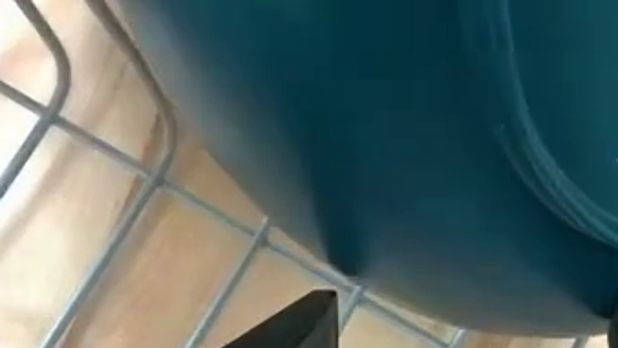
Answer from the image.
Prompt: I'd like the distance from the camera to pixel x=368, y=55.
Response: I'd estimate 6.6 cm.

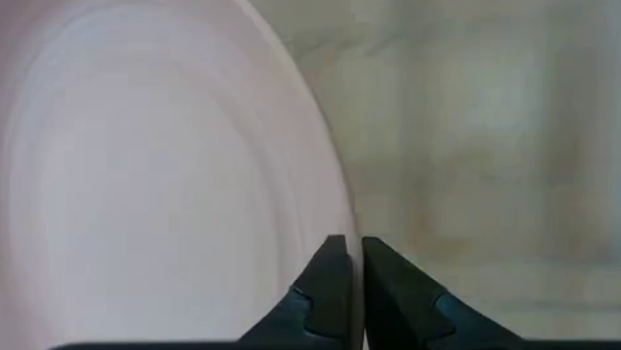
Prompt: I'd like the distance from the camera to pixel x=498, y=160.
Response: I'd estimate 31.9 cm.

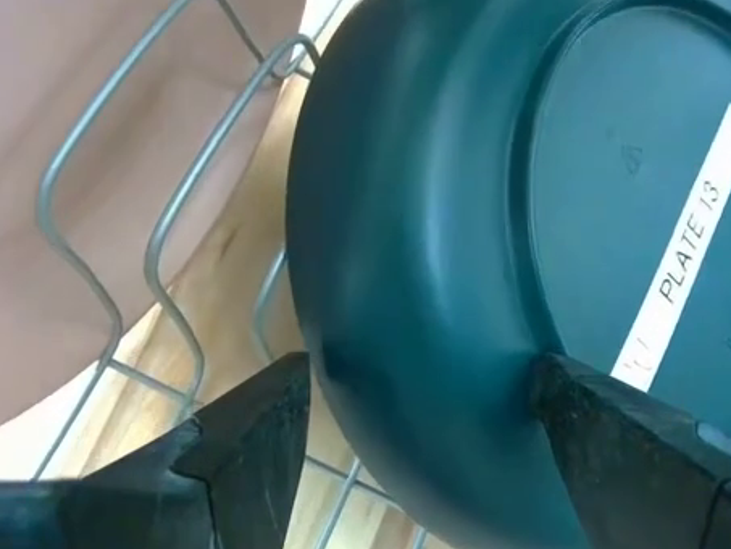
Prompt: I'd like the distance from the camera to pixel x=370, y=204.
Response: I'd estimate 9.9 cm.

